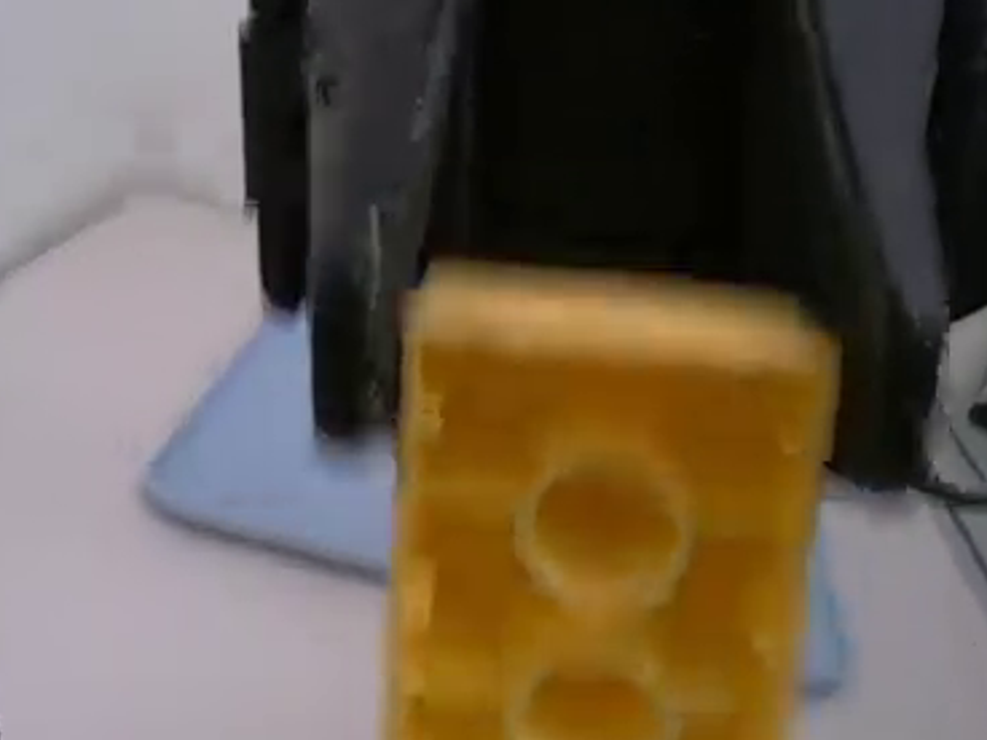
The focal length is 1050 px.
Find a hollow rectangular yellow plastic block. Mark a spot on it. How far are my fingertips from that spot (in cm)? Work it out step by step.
Where the fingertips would meet: at (505, 722), depth ≈ 9.5 cm
Hollow rectangular yellow plastic block: at (618, 433), depth ≈ 7.7 cm
Forward = object depth - fingertip depth = 7.7 - 9.5 = -1.8 cm
Right of the fingertips ≈ 0.8 cm
Down from the fingertips ≈ -2.8 cm
Total distance = √(forward² + right² + down²) = √((-1.8)² + 0.8² + (-2.8)²) = 3.4 cm
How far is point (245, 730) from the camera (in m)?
0.42
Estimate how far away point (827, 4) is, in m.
0.10
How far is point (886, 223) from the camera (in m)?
0.08
